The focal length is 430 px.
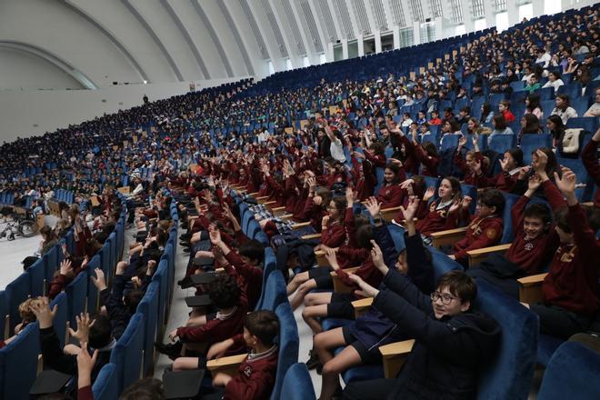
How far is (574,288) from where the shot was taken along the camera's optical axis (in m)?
2.01

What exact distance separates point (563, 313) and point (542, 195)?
141cm

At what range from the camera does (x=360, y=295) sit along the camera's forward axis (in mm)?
2555

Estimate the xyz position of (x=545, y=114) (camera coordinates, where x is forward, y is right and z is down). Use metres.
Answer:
(5.80, 3.30, -1.15)

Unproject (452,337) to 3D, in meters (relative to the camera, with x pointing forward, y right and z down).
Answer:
(1.45, 0.51, 0.46)

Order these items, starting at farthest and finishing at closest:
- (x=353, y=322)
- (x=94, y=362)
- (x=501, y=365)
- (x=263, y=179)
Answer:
1. (x=263, y=179)
2. (x=353, y=322)
3. (x=94, y=362)
4. (x=501, y=365)

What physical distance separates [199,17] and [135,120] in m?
10.4

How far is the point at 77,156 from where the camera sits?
794 inches

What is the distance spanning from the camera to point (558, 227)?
2125 millimetres

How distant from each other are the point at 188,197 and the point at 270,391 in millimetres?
6656

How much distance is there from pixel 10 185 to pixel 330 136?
15449 mm

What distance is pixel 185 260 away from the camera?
5.44 m

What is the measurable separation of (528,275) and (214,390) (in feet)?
6.00

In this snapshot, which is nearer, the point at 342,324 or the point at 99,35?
the point at 342,324

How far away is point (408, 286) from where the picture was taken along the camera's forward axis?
1965mm

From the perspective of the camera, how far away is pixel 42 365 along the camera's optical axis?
2.57m

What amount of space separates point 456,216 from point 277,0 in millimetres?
25353

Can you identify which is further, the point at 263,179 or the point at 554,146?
the point at 263,179

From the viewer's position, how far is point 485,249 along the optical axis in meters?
2.78

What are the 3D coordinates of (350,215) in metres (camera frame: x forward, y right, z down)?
(3.13, 0.37, 0.11)

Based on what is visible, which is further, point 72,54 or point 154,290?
point 72,54

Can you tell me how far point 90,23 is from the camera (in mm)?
29609

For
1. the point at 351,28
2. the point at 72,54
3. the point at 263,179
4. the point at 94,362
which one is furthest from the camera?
the point at 72,54
